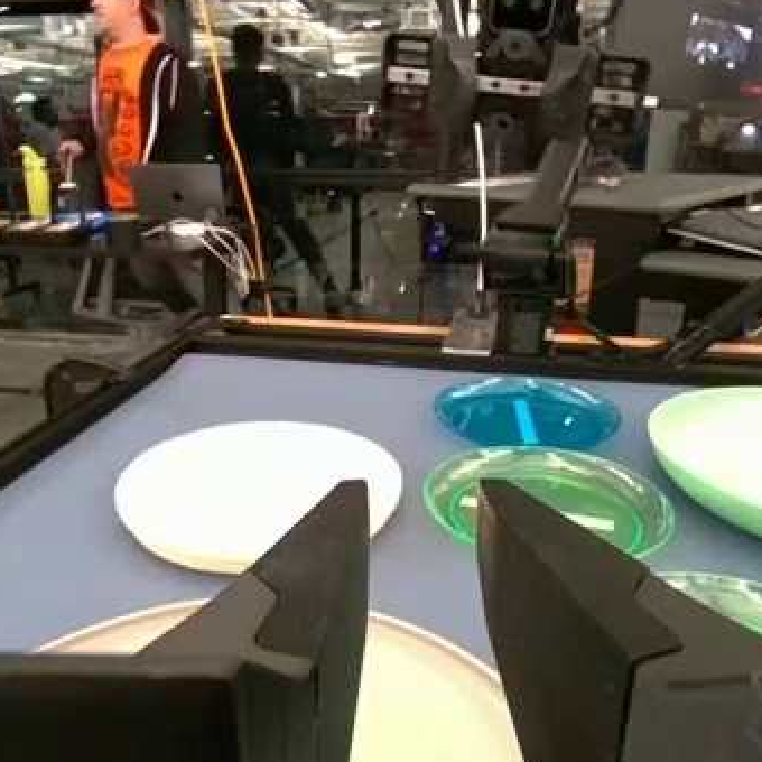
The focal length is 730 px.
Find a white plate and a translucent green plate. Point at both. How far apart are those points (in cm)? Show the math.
White plate: at (218, 489), depth: about 49.5 cm
Translucent green plate: at (597, 494), depth: about 49.1 cm
Offset across the image: about 25.7 cm
Depth offset = 49.5 - 49.1 = 0.4 cm
Total distance = sqrt(offset across the image^2 + depth offset^2) = sqrt(25.7^2 + 0.4^2) = 25.7 cm
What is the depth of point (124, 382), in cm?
65.7
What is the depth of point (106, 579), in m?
0.405
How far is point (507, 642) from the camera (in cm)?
8.9
